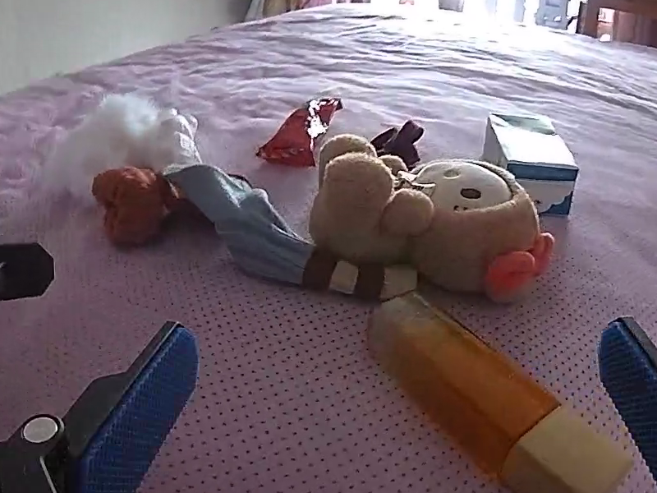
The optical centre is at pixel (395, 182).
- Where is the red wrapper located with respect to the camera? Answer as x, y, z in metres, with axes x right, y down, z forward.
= (-0.074, -0.031, 0.364)
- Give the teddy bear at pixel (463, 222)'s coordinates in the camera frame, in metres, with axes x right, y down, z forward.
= (0.031, 0.018, 0.231)
